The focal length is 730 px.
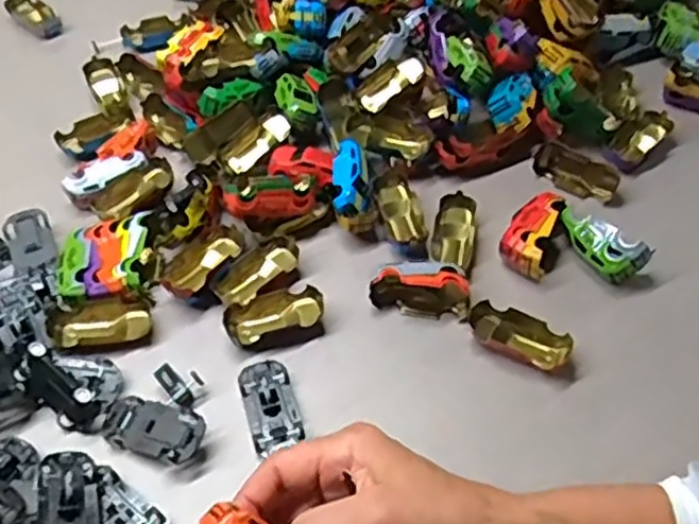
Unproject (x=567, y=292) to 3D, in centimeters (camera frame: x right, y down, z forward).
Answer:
(14.6, 2.0, 48.8)

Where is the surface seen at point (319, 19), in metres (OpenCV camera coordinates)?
(-0.026, -0.209, 0.625)

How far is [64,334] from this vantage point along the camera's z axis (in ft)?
1.552

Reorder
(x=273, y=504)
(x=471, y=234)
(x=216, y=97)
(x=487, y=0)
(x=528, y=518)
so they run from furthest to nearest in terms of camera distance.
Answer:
(x=487, y=0) → (x=216, y=97) → (x=471, y=234) → (x=273, y=504) → (x=528, y=518)

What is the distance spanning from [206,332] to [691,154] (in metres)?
0.408

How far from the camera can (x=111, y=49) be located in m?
0.671

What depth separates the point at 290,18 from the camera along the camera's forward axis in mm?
626

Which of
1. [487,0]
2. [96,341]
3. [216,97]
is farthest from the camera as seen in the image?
[487,0]

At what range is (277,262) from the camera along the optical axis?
0.516 m

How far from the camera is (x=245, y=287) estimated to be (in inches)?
20.02

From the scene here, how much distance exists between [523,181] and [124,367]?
12.57 inches

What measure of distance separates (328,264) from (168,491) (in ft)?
0.605

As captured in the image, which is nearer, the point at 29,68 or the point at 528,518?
the point at 528,518

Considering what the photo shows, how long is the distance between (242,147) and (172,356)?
0.184m

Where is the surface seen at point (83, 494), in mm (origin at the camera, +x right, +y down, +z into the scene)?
(-144, 126, 393)

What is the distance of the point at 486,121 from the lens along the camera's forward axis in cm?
58.4

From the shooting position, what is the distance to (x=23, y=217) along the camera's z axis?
0.528 m

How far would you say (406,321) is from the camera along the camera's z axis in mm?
487

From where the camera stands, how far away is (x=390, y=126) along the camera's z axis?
1.887ft

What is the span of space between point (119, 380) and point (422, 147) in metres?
0.281

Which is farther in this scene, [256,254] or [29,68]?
[29,68]

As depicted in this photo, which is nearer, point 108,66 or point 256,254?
point 256,254

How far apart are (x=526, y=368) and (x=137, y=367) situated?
0.247 meters
